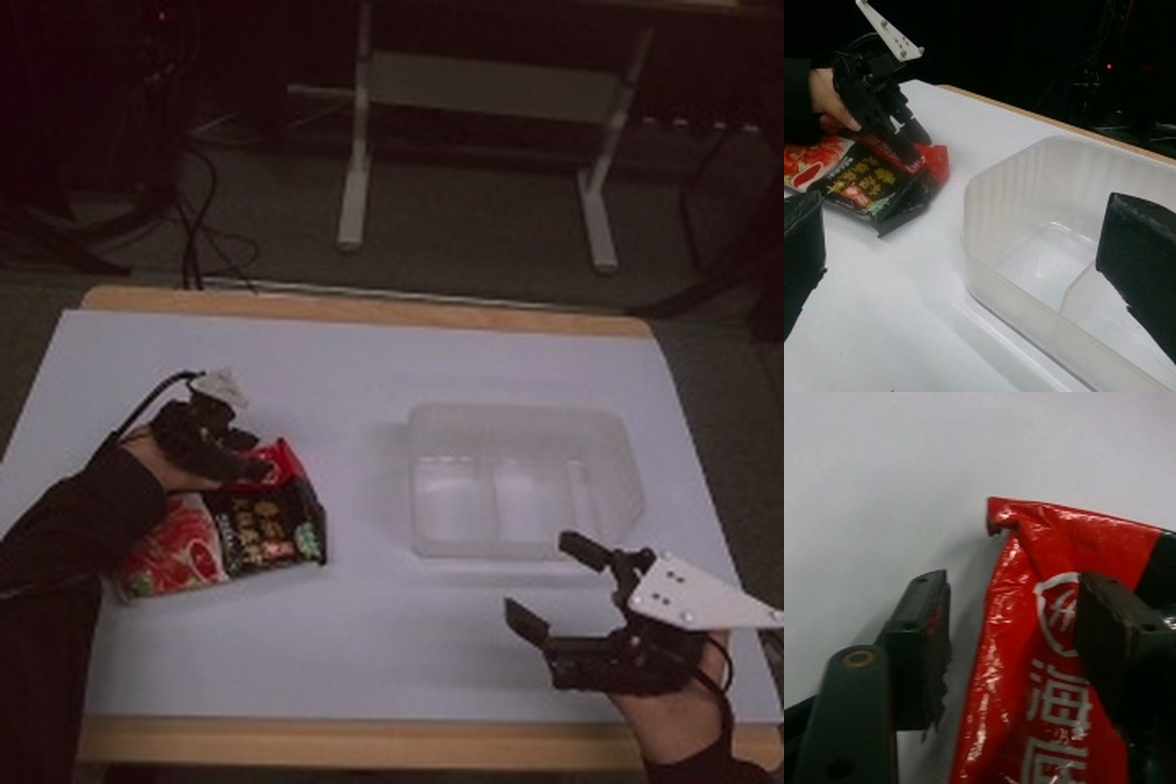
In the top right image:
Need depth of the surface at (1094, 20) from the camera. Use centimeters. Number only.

184.8

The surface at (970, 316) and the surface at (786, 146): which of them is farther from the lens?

surface at (786, 146)

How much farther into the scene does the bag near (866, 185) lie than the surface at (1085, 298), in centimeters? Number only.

10.2

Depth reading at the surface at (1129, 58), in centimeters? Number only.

216.8

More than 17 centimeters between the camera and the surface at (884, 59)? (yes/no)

yes

